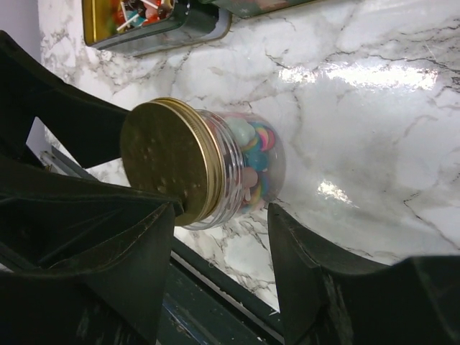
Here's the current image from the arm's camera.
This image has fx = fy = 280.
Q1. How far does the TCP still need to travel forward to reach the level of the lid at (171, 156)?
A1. 1.5 inches

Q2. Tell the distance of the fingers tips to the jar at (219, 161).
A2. 1.1 inches

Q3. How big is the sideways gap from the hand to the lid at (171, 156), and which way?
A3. left 1.2 inches

